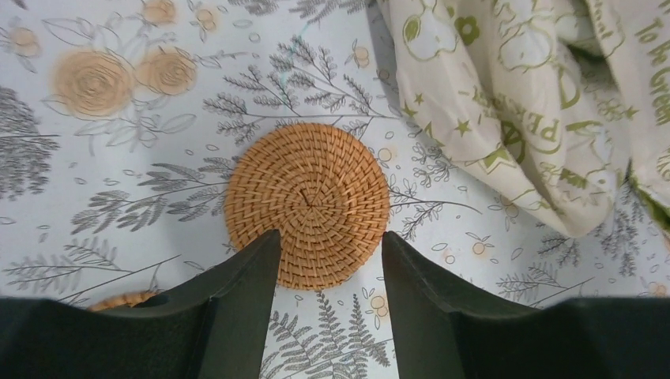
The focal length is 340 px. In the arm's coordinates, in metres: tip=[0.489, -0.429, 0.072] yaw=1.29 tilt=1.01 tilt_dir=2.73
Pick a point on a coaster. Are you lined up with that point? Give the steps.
Coaster: pixel (308, 189)
Going straight down, the gripper lands at: (313, 235)
Error right in the picture ≈ -0.004 m
Error up in the picture ≈ 0.027 m
Picture right, in the arm's axes = (cos(yaw), sin(yaw)) = (cos(1.29), sin(1.29)) = (0.277, 0.961)
Picture up, in the arm's axes = (-sin(yaw), cos(yaw)) = (-0.961, 0.277)
Move = error right × picture right + error up × picture up = -0.004 × (0.277, 0.961) + 0.027 × (-0.961, 0.277) = (-0.027, 0.004) m
Goal = tip + move = (0.489, -0.429) + (-0.027, 0.004) = (0.462, -0.425) m
Length of the move = √((-0.027)² + 0.004²) = 0.027 m
Lined up (within 0.02 m)? 0.027 ≥ 0.02, so no
